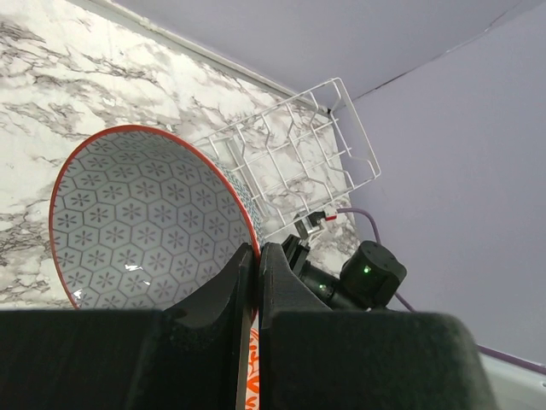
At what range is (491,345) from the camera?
68.9 centimetres

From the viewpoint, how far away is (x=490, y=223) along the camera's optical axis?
69.3 cm

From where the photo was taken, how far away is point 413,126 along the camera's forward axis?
804 millimetres

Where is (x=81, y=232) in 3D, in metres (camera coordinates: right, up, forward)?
(-0.100, -0.012, 0.170)

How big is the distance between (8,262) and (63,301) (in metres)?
0.060

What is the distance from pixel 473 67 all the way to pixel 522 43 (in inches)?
3.47

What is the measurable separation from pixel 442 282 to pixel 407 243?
11.4cm

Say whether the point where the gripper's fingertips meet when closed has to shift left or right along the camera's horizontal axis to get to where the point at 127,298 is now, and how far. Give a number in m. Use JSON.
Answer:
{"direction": "left", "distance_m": 0.071}

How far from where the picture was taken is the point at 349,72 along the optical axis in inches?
30.52

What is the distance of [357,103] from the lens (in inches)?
35.59

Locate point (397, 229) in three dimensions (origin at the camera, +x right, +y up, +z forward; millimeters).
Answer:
(297, -49, 821)

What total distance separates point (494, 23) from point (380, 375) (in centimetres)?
88.7

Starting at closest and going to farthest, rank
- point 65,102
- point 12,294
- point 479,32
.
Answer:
point 12,294 < point 65,102 < point 479,32

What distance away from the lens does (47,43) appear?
38.1cm

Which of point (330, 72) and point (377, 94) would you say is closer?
point (330, 72)

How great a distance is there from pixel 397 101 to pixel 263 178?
446 mm

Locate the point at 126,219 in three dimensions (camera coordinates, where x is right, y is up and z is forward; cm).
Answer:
(-8.0, -0.6, 17.7)

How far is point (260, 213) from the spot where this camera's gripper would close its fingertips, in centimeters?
43.1

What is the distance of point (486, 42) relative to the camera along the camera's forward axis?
705 millimetres

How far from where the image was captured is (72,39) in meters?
0.406

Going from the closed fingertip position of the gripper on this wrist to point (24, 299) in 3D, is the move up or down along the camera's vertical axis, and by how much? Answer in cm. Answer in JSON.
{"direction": "down", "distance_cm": 6.4}

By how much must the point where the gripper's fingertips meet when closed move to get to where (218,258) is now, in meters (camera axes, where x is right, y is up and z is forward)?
(-0.023, -0.007, 0.026)

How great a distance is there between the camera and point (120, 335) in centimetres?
3.2

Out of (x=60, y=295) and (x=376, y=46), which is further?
(x=376, y=46)

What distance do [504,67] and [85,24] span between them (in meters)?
0.764

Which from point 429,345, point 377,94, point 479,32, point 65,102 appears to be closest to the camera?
point 429,345
